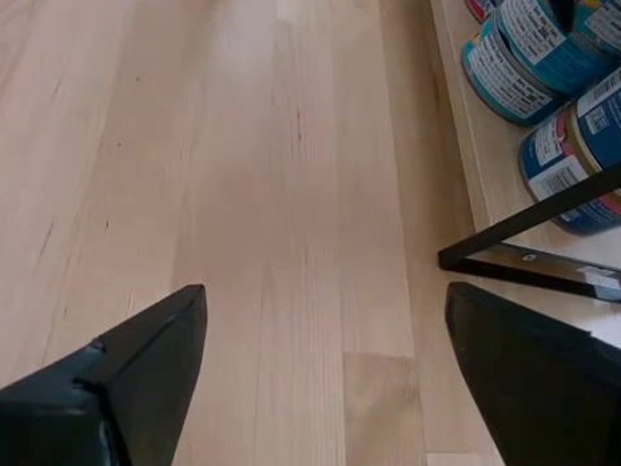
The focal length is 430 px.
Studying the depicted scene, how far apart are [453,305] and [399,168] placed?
0.213m

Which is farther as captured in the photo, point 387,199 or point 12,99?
point 387,199

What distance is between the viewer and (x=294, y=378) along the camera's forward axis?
0.705 ft

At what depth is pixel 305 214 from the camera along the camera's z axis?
25.7cm

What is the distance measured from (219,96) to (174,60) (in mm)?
36

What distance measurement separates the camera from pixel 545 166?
0.879ft

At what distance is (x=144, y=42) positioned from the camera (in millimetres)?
259

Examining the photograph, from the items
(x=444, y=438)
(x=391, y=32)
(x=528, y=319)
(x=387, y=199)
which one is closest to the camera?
(x=528, y=319)

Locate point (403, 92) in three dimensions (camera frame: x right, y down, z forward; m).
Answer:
(0.073, -0.110, 0.346)

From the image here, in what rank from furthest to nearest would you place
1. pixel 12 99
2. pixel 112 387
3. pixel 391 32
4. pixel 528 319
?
pixel 391 32 → pixel 12 99 → pixel 528 319 → pixel 112 387

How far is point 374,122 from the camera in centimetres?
31.7

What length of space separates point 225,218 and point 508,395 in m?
0.176

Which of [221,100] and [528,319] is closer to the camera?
[528,319]

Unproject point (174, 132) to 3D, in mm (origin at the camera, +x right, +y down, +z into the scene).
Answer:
(-77, -57, 242)

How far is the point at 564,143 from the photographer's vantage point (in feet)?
0.846

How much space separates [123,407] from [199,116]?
215 mm

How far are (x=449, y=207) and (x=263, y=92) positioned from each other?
15.1 centimetres

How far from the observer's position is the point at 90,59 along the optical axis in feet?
0.781

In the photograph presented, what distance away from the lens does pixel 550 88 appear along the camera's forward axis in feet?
0.904

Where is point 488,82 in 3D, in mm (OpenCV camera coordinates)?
(117, -100, 294)

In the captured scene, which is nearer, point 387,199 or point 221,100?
point 221,100

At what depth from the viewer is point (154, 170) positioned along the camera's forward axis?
228 mm

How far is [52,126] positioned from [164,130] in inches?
2.22
